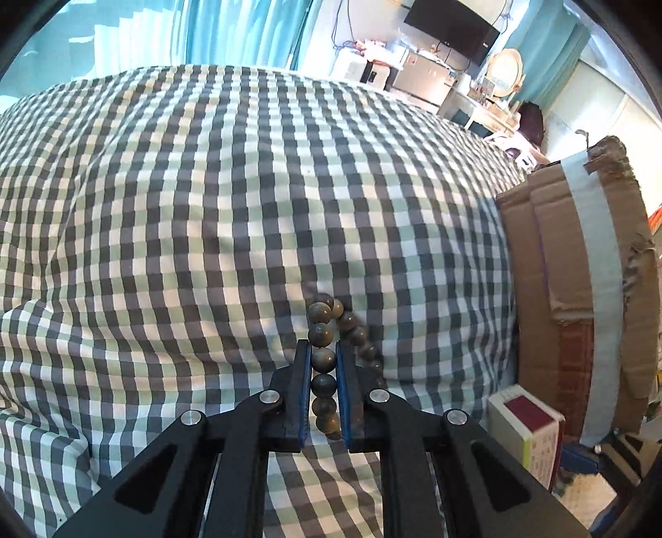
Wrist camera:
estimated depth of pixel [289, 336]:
5.8 in
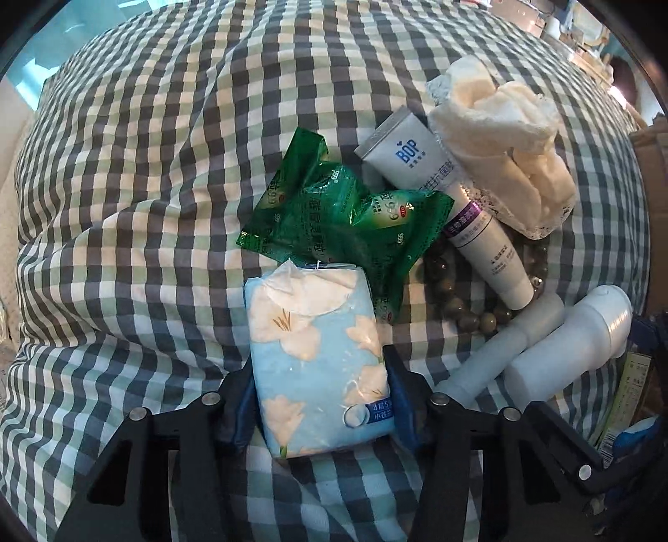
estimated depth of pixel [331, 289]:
3.9 in
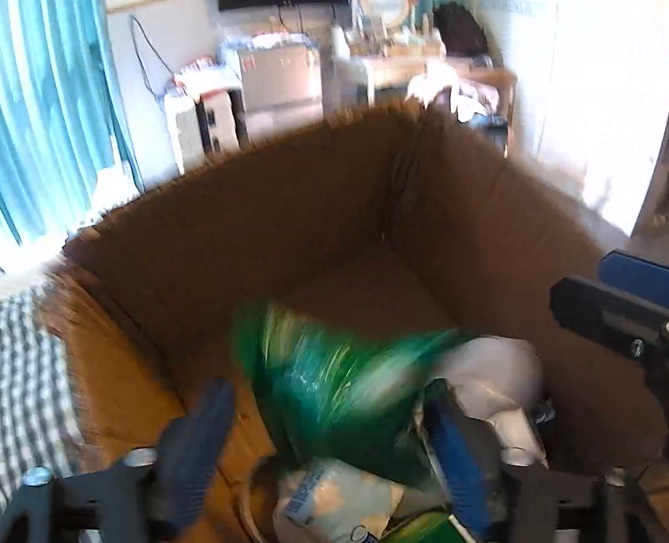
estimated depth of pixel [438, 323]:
11.1 in
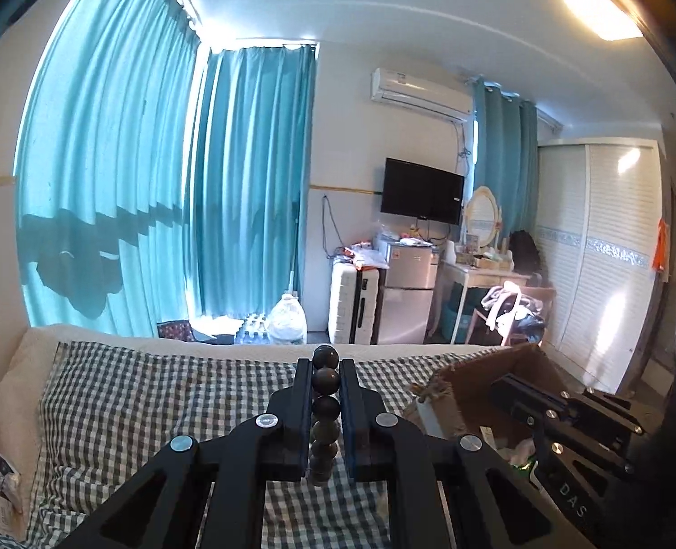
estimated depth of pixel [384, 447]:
2.6 in
